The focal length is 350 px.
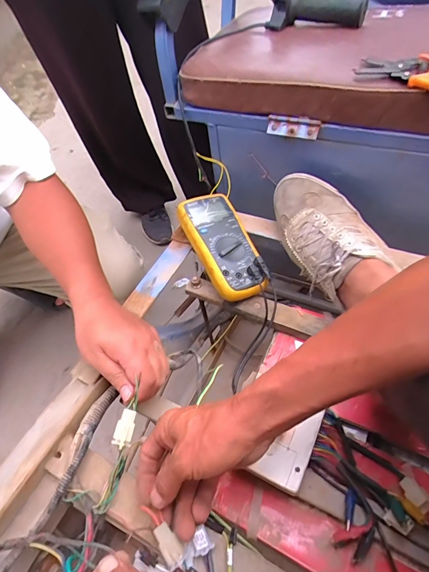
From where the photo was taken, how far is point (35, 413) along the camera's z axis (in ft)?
2.893

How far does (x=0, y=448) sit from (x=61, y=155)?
112.9 centimetres

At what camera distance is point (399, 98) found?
41.3cm

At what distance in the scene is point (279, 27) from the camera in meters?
0.548

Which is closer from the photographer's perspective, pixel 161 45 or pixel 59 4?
pixel 161 45

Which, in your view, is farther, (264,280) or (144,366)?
(264,280)

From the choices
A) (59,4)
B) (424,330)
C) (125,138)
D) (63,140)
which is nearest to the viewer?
(424,330)

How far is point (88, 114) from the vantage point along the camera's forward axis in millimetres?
840

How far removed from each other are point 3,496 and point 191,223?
15.50 inches

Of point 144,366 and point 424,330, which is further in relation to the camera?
point 144,366

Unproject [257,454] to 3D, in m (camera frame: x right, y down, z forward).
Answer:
(0.039, 0.150, 0.311)

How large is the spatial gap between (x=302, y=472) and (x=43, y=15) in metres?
0.855

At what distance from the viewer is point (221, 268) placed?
49.6 centimetres

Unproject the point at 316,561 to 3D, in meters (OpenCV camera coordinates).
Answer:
(0.099, 0.266, 0.339)

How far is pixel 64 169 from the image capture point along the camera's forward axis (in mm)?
1403

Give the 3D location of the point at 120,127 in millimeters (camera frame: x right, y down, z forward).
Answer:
(-237, -401, 886)

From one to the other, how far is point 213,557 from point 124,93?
90.7 cm

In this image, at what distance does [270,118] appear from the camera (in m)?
0.492

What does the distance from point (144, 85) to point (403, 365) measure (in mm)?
847

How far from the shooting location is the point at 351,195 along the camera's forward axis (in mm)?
517

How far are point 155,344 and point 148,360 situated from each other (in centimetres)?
3.1

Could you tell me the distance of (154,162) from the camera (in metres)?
1.046

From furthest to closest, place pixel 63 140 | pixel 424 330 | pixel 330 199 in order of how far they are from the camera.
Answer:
1. pixel 63 140
2. pixel 330 199
3. pixel 424 330
